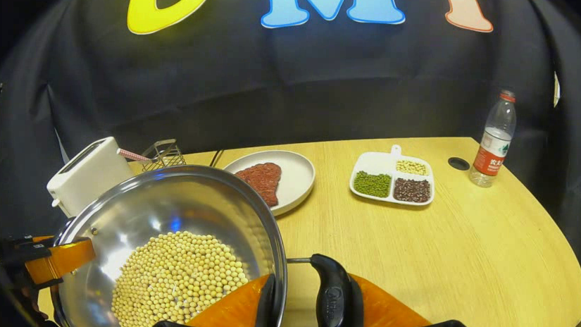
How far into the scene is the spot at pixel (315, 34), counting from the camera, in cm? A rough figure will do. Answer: 47
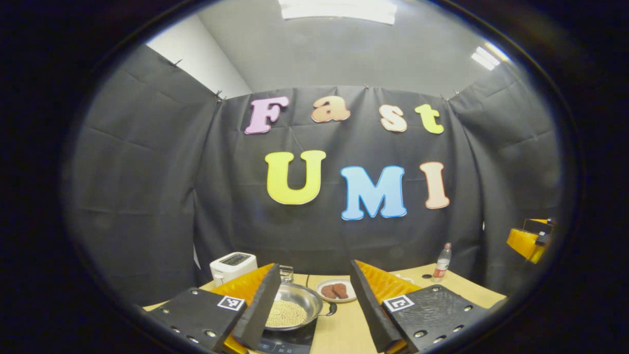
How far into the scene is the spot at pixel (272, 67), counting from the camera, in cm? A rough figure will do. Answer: 171
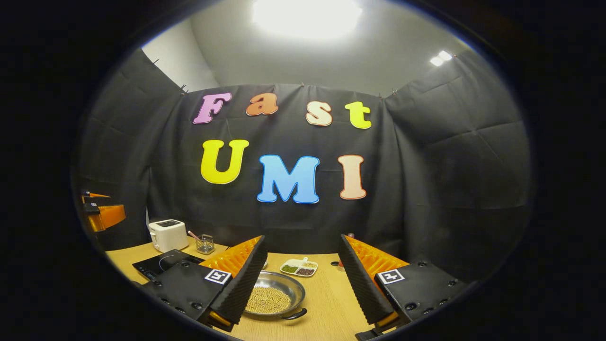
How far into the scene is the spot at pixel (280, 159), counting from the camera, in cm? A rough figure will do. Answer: 89
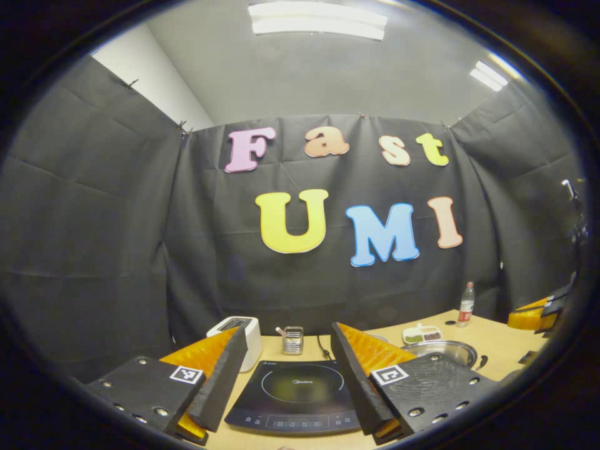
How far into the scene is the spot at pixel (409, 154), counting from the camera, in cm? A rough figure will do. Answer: 104
